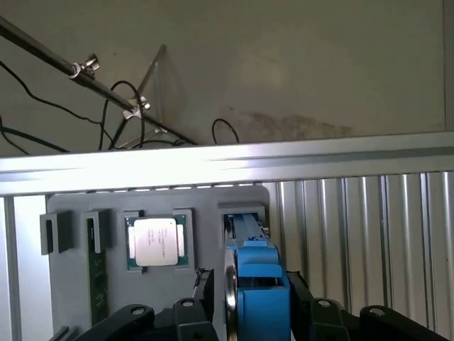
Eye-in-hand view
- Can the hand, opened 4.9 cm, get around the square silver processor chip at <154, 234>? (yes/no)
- yes
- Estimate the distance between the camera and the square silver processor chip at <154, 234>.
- approximately 24.4 cm
